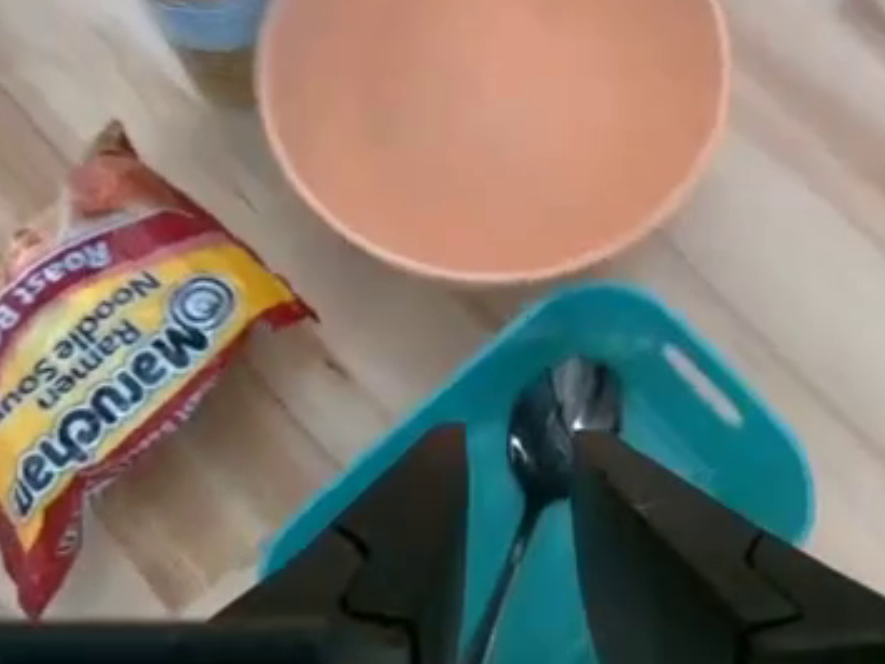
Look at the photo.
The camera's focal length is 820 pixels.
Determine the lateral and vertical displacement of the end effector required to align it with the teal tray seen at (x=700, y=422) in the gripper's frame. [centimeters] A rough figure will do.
right 7 centimeters; down 7 centimeters
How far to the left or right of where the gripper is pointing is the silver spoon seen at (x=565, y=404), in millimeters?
right 30 millimeters
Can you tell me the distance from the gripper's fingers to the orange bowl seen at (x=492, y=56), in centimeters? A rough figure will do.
~24 centimeters
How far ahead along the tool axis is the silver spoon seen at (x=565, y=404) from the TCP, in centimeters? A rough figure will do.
~16 centimeters
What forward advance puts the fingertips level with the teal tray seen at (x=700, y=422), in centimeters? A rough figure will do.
~15 centimeters
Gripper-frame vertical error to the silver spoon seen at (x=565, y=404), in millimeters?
down 70 millimeters
